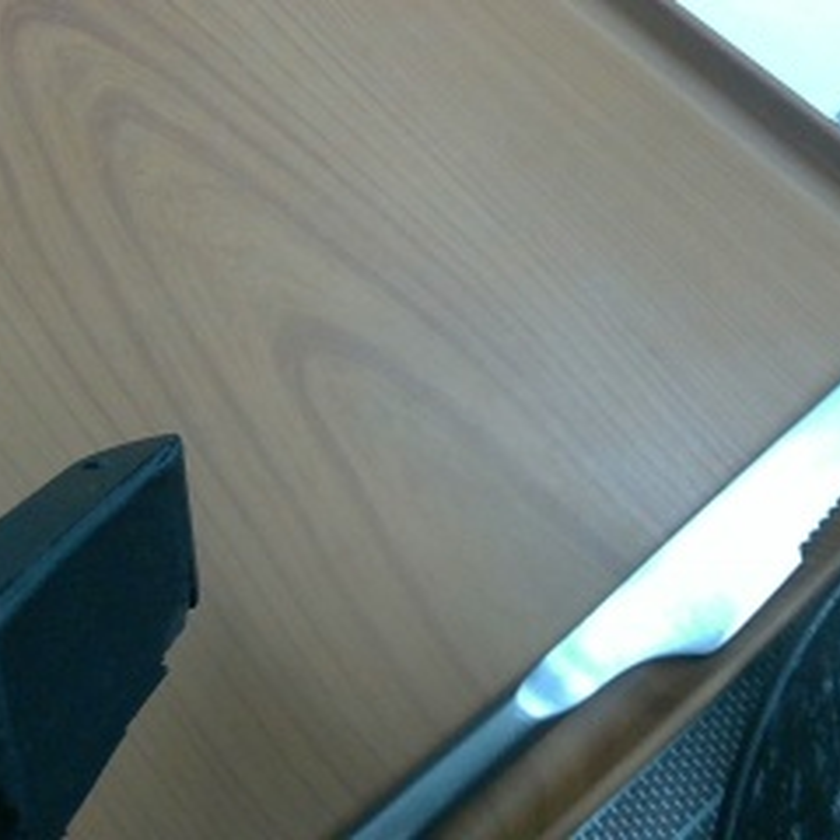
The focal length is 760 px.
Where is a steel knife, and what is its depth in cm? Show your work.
Position in the image: (768, 526)
Endpoints: (651, 553), (730, 638)
Size in the image = √((730 − 651)² + (638 − 553)²) = 116 px
True size ≈ 2.2 cm
Distance from the camera = focal length × true size / size in the image = 760 × 2.2 / 116 = 14.4 cm
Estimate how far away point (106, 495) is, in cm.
7.6
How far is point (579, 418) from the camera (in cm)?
16.5
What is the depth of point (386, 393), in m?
0.170
